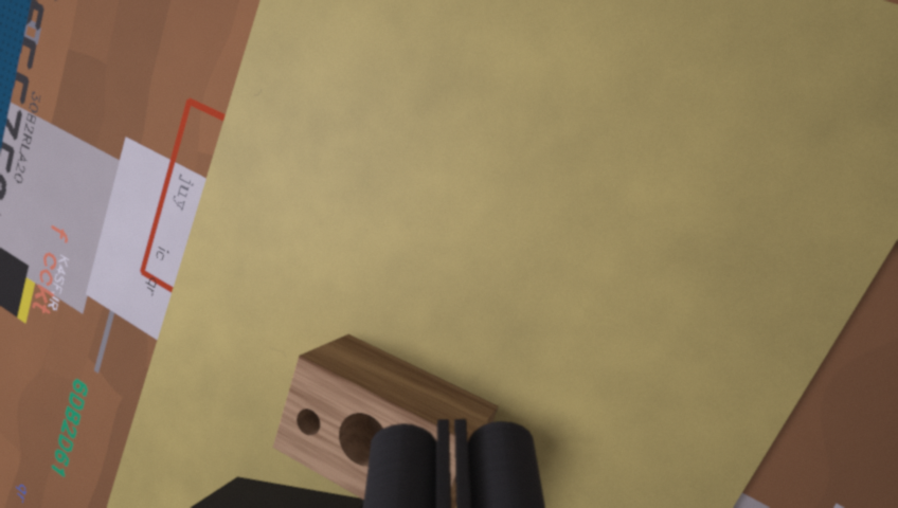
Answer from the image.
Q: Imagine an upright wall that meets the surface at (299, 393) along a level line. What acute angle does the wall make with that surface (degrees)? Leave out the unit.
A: 90
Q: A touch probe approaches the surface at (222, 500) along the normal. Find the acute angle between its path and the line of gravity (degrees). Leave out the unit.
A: 90
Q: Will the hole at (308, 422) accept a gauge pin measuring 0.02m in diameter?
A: No
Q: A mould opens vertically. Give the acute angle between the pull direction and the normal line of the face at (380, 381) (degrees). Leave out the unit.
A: 90
